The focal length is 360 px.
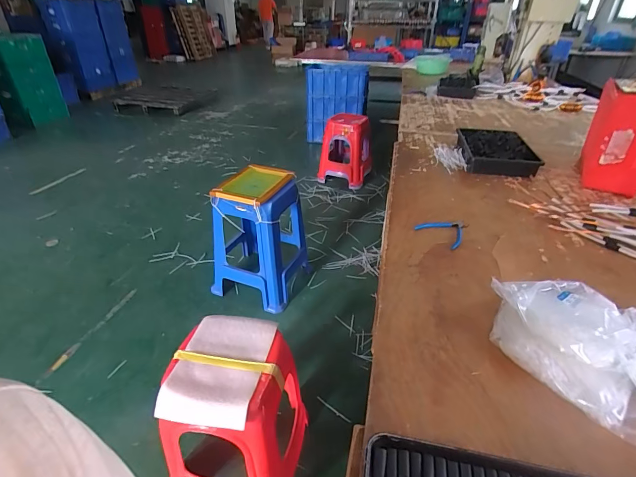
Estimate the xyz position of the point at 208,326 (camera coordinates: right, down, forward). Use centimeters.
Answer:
(-33.0, 26.6, 108.5)

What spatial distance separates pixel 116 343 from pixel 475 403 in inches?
66.02

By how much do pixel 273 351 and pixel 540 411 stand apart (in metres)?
0.66

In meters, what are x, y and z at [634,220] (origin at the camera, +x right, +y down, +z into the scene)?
(0.865, -0.048, 0.984)

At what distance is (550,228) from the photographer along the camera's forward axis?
102.5 centimetres

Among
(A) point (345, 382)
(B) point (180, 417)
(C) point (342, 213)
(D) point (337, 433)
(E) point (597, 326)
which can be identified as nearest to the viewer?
(E) point (597, 326)

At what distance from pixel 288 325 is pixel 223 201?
2.212 ft

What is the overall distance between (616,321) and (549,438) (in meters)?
0.25

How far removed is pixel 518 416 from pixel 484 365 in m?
0.09

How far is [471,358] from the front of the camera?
635mm

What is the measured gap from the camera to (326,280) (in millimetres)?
2071

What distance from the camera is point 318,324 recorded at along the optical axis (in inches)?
69.47

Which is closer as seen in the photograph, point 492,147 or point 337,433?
point 337,433

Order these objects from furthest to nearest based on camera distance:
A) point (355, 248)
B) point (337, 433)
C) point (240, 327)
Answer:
point (355, 248)
point (337, 433)
point (240, 327)

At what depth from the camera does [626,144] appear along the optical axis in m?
1.15

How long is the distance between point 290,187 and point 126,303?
3.493 ft

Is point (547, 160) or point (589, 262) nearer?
point (589, 262)

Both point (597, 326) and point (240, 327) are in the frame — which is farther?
point (240, 327)

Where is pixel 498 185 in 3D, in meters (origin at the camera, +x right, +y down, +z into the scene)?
(0.638, -0.188, 1.278)

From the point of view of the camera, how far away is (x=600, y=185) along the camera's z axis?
4.083ft

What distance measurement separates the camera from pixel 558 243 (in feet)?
3.17

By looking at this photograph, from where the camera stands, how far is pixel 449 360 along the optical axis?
62.5 centimetres

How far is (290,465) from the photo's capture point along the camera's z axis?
110.9 cm
